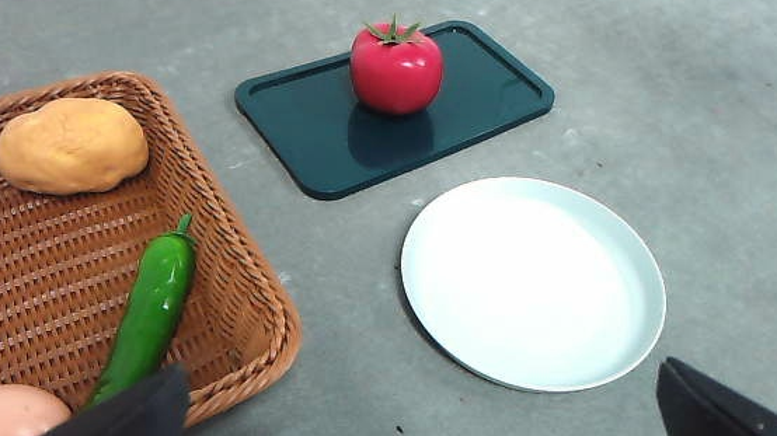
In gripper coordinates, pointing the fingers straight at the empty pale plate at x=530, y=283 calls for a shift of 3.0 in to the right and 5.1 in down.
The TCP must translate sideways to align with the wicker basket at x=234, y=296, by 4.6 in to the left.
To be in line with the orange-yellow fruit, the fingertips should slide 9.2 in to the left.
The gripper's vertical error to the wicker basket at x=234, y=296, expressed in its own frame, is 4.1 in down.
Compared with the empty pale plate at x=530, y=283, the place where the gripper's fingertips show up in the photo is lower.
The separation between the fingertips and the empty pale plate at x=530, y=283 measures 13.7 in.
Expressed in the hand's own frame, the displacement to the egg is 8.1 in to the left, 5.1 in down and 6.2 in forward.
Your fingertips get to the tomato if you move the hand 1.0 in to the left, 0.3 in up and 16.9 in forward.
